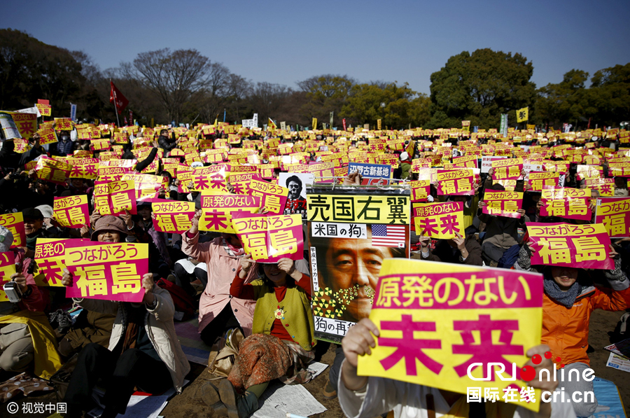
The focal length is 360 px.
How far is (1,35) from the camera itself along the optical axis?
29.5 m

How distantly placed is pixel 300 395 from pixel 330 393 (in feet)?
0.95

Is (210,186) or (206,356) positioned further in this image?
(210,186)

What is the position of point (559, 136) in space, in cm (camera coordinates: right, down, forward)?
(1834, -540, 2681)

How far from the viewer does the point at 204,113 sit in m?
46.8

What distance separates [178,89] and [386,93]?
25.7 meters

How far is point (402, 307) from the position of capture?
1.62m

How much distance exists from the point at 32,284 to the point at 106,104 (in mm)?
39927

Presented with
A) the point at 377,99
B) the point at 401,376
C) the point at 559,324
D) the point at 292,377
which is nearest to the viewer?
the point at 401,376

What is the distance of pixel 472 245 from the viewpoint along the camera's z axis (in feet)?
15.1

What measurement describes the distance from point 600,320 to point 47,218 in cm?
874

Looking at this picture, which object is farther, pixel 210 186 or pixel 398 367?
pixel 210 186

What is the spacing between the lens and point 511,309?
152cm

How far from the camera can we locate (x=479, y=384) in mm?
1530

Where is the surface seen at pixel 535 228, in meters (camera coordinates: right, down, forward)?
(1.97, 0.18, 3.21)

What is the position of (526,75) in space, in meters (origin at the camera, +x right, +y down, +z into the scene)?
(23.67, -14.92, 40.12)

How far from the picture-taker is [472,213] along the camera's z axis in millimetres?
6926

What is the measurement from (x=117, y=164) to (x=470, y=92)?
4131cm

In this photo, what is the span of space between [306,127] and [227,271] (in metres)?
49.7

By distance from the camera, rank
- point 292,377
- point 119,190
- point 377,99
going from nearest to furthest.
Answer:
point 292,377 < point 119,190 < point 377,99

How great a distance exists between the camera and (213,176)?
22.7ft

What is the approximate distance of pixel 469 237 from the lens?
5262 mm
